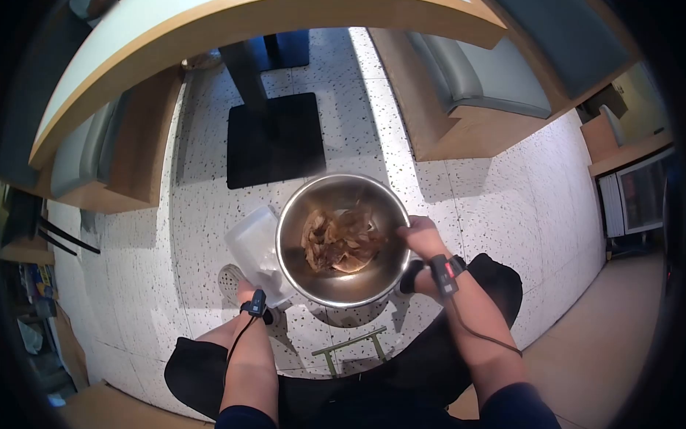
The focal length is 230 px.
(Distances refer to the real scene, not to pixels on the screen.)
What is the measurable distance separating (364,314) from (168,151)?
1100mm

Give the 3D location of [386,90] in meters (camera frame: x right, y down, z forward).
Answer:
(0.198, -0.559, 0.898)

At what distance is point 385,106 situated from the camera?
0.886m

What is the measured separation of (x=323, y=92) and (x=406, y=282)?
33.02 inches

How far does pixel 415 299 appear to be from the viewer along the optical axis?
788 millimetres

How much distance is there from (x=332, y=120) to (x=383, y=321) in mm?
807

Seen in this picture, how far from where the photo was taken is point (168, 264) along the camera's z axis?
713 mm

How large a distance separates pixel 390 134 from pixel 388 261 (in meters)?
0.554

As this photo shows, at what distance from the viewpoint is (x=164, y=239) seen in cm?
72.3

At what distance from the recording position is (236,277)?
69.7 centimetres

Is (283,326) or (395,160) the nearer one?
(283,326)

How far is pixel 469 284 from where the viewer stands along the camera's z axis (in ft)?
1.078

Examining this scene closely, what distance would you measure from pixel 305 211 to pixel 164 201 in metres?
0.704

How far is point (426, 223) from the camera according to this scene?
1.425ft

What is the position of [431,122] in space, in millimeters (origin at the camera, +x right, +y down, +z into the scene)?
(318, -328, 719)

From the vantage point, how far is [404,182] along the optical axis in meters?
0.845

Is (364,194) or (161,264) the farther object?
(161,264)

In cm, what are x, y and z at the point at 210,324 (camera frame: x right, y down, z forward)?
(-51.4, 43.2, 69.6)

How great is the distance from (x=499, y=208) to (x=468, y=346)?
0.819m

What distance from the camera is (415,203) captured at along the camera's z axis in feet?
2.751

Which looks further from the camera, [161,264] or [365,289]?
[161,264]
